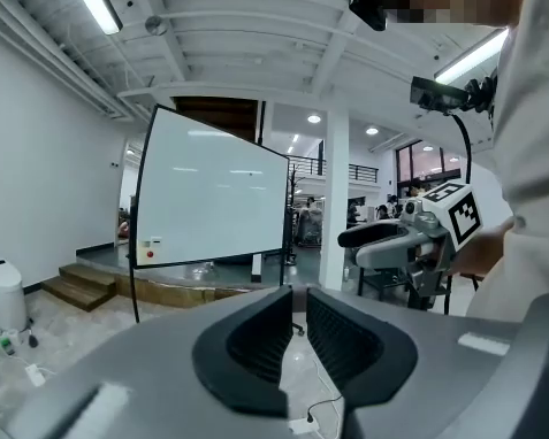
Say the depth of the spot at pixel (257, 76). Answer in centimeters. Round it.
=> 181 cm
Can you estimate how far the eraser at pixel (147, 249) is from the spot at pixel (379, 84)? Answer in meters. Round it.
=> 2.88 m
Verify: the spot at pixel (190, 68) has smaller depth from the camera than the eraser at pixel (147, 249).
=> no
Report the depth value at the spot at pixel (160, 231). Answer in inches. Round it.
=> 36 in
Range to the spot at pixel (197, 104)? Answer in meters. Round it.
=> 2.21 m
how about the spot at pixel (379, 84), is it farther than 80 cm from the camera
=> yes
